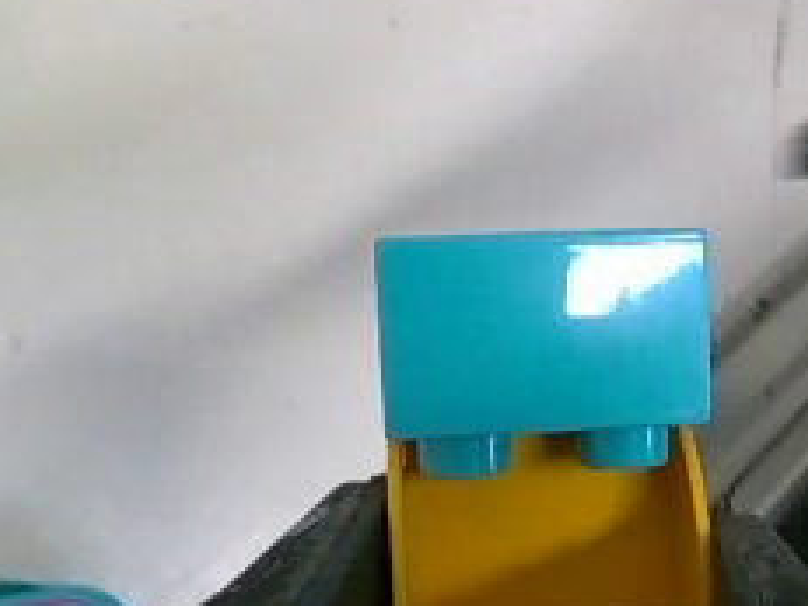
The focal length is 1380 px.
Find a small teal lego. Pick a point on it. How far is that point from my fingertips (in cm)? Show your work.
Where the fingertips would meet: at (552, 534), depth ≈ 14.9 cm
Small teal lego: at (519, 334), depth ≈ 13.1 cm
Ahead = object depth − fingertip depth = 13.1 − 14.9 = -1.8 cm
Right of the fingertips ≈ -0.2 cm
Down from the fingertips ≈ -2.1 cm
Total distance = √(ahead² + right² + down²) = √((-1.8)² + (-0.2)² + (-2.1)²) = 2.8 cm
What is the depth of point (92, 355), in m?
0.323
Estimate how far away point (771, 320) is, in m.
0.533
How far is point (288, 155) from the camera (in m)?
0.366
